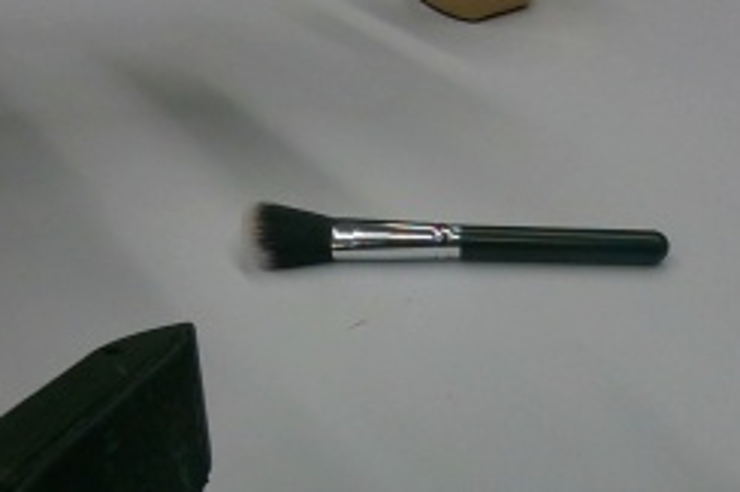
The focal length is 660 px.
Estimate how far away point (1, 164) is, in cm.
27.9
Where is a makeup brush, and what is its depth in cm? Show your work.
Location: (300, 239)
Edges: (255, 235), (662, 235)
Size in pixels = 662 - 255 = 407 px
Physical size ≈ 14.4 cm
Depth = focal length × physical size / size in pixels = 660 × 14.4 / 407 = 23.4 cm
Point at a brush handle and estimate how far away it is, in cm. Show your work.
Location: (587, 246)
Edges: (460, 243), (665, 248)
Size in pixels = √((665 - 460)² + (248 - 243)²) = 205 px
Physical size ≈ 7.3 cm
Depth = focal length × physical size / size in pixels = 660 × 7.3 / 205 = 23.5 cm
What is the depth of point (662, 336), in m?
0.214
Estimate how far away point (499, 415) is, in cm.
19.1
